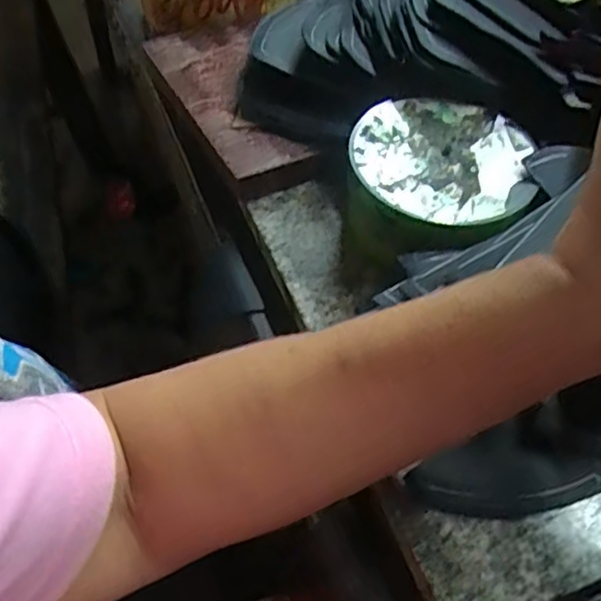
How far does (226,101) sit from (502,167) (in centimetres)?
19.3

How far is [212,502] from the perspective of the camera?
26.6 cm

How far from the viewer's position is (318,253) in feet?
1.269

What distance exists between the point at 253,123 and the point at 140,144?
3.298 ft

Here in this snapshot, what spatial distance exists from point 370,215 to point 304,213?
0.065 metres

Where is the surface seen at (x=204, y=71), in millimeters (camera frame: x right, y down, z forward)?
(-68, -162, 466)

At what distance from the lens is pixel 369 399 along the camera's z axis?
24.4 cm

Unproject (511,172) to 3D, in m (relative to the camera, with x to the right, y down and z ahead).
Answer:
(0.113, -0.068, 0.351)

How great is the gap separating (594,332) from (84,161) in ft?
4.142

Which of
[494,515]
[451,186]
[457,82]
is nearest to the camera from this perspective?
[494,515]

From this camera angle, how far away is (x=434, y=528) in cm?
28.4

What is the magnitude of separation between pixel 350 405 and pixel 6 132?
2.763 feet

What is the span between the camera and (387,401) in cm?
24.4

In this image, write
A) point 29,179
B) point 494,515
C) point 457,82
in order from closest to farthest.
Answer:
point 494,515
point 457,82
point 29,179

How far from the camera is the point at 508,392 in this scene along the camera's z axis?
0.782 ft

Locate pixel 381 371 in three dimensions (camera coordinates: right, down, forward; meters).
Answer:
(0.030, 0.026, 0.240)

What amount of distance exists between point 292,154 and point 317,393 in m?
0.204

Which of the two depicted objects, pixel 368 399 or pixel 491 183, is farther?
pixel 491 183

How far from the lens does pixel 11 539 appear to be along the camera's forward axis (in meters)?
0.216

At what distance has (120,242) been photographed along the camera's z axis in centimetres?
131.3

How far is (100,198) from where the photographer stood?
1.406 meters

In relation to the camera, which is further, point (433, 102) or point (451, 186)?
point (433, 102)
